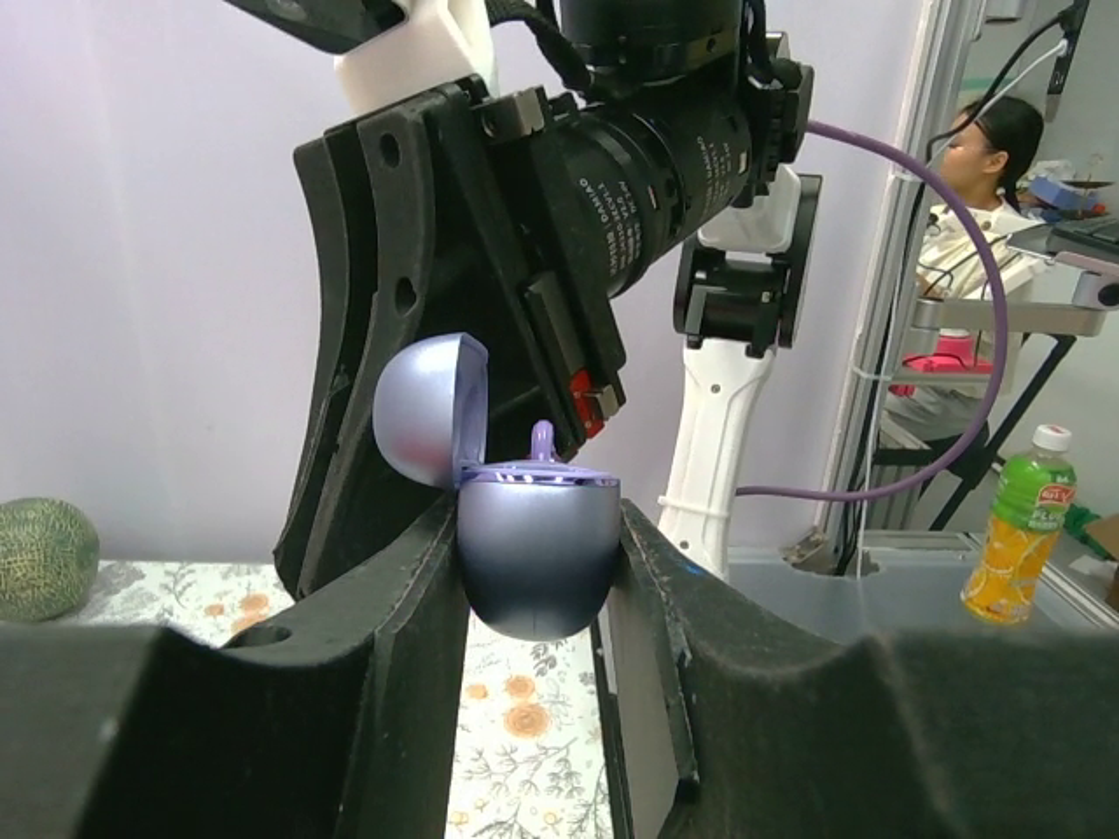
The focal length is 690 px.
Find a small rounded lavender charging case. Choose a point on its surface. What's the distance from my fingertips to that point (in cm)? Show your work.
Where the fingertips would meet: at (539, 508), depth ≈ 14.9 cm
Small rounded lavender charging case: at (537, 516), depth ≈ 10.2 cm
Ahead = object depth - fingertip depth = 10.2 - 14.9 = -4.7 cm
Right of the fingertips ≈ 0.0 cm
Down from the fingertips ≈ -0.5 cm
Straight-line distance = √(ahead² + right² + down²) = √((-4.7)² + 0.0² + (-0.5)²) = 4.7 cm
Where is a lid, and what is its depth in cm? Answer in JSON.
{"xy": [1051, 437], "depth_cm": 66.5}
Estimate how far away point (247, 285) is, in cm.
72.6
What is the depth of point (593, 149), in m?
0.200
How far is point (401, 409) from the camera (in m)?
0.109
